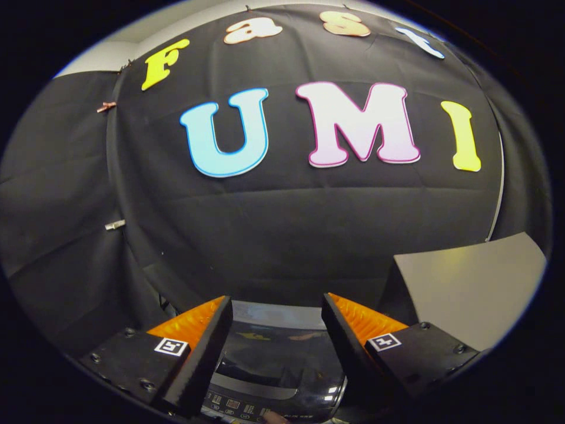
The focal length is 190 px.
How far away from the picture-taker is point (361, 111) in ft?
1.438

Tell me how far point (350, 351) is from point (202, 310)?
4.03 inches

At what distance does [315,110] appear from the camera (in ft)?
1.520

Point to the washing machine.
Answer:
(277, 359)

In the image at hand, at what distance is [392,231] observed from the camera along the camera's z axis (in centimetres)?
52.5

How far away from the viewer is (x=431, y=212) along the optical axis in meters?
0.480

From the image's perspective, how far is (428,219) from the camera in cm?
48.8

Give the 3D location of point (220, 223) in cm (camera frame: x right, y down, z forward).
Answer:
(-20.6, 4.3, 62.2)

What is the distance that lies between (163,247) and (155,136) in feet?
1.744

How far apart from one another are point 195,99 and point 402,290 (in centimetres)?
77.5

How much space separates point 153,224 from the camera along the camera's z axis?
2.246 feet

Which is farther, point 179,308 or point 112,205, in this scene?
point 179,308

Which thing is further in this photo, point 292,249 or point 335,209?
point 292,249

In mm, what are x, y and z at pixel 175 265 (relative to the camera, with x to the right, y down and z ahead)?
(-474, 271, 732)

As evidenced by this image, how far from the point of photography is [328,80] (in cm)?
42.1

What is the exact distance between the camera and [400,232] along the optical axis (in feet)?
1.709

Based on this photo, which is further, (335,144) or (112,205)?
(112,205)

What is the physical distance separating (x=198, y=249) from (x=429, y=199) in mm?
833
